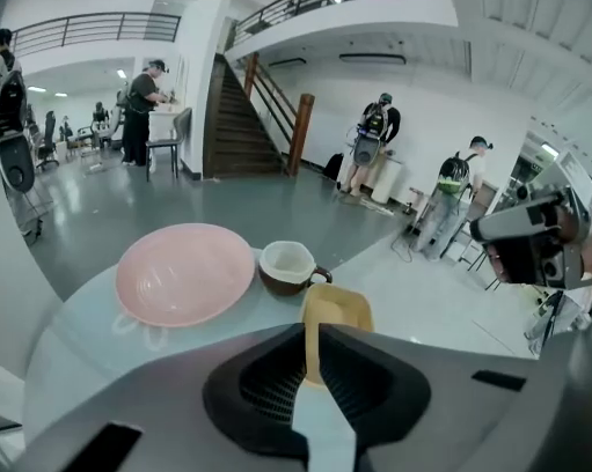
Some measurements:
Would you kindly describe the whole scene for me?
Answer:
In the foreground, a round, pale table holds a pink dish, a brown cup with a white interior and a small yellow container, with black gripper jaws in front of them. Behind it is a large indoor space with a grey floor, white walls and a dark staircase with wooden posts. Several people are standing around the room, some of them wearing backpacks and headgear, and they seem to be busy with tasks.
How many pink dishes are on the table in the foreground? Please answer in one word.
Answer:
One
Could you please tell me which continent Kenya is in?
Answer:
Kenya is in Africa.
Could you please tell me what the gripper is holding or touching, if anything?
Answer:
The gripper appears to be holding a flat utensil-like object that is yellow at one end and pale at the other.
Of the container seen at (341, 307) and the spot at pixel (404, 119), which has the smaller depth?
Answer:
The container seen at (341, 307).
